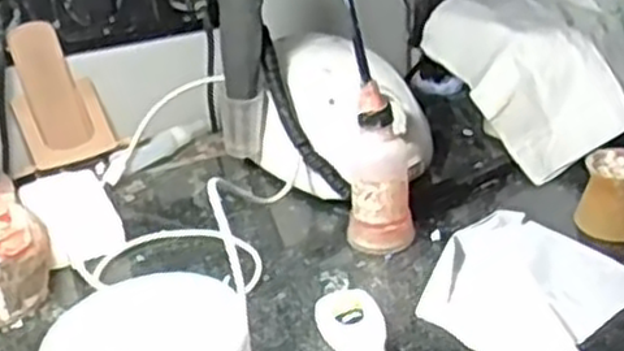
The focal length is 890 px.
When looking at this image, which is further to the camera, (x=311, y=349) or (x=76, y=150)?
(x=76, y=150)

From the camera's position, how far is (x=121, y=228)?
59.3cm

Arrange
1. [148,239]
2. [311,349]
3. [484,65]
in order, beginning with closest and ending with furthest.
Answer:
[311,349], [148,239], [484,65]

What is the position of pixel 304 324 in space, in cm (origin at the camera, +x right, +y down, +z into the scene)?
(-0.4, 8.7, 51.9)

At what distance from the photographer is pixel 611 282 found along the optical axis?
0.53 m

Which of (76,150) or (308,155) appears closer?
(308,155)

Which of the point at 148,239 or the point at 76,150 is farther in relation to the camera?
the point at 76,150

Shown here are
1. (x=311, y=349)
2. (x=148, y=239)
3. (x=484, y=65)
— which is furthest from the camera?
(x=484, y=65)

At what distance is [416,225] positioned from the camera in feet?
1.94

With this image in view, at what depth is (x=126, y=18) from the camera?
690mm

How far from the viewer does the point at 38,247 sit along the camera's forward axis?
0.52 m

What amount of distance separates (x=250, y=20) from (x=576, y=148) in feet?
0.81

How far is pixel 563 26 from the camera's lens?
0.64 meters

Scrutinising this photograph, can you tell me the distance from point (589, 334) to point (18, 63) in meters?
0.45

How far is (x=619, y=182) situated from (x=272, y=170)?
0.25 metres

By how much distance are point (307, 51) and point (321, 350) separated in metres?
0.25

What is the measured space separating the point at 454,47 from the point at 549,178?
12.9 cm

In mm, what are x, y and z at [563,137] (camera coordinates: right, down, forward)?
(182, -28, 630)

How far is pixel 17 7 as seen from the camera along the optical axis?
2.196 feet

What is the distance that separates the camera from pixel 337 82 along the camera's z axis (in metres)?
0.62

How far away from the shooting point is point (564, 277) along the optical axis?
530 millimetres

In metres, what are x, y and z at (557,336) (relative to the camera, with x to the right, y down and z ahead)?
(0.137, 0.090, 0.485)

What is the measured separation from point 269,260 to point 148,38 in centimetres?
22.3
